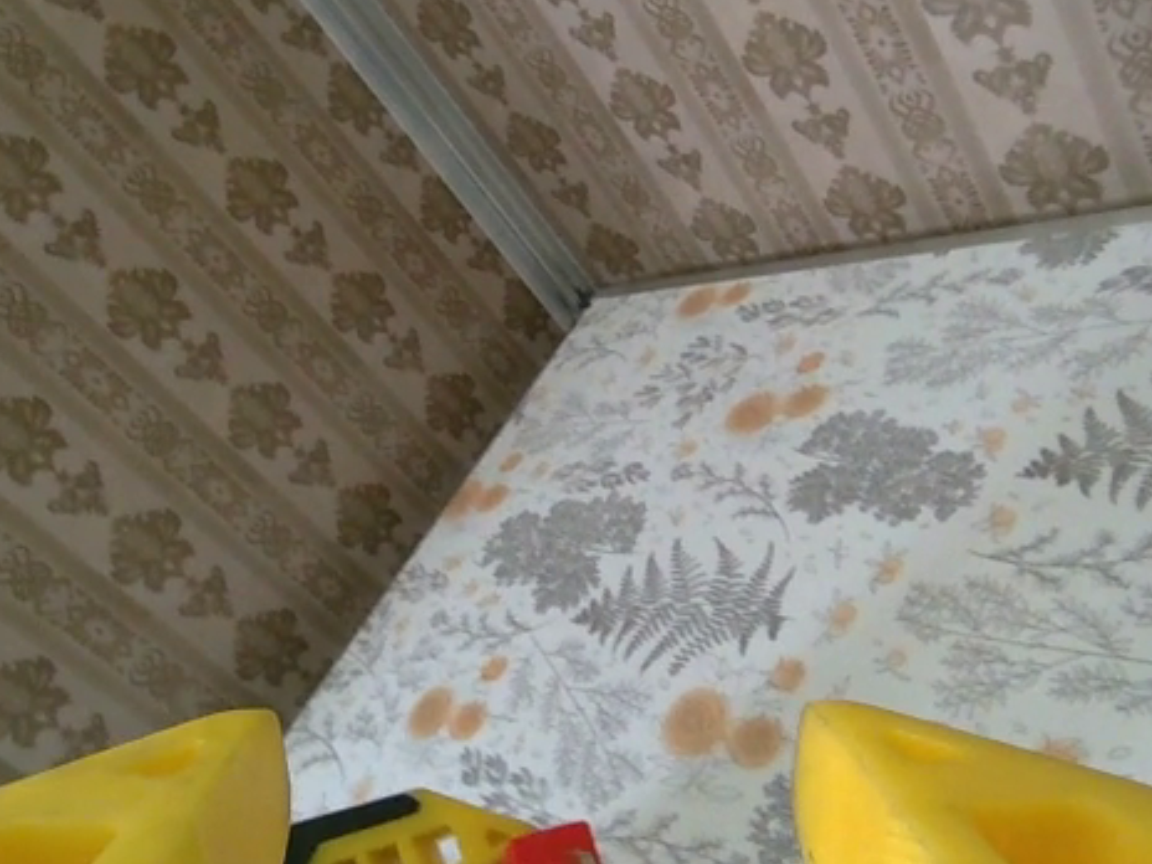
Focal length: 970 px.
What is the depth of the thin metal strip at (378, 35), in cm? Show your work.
Real size: about 5.5 cm
Endpoints: (348, 59), (395, 23)
Size in the image = sqrt((395 - 348)^2 + (59 - 23)^2) = 59 px
Distance from the camera = focal length * real size / size in the image = 970 * 5.5 / 59 = 90.4 cm
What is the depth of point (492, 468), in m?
0.856
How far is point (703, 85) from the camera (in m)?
0.753
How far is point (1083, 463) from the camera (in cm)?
49.1
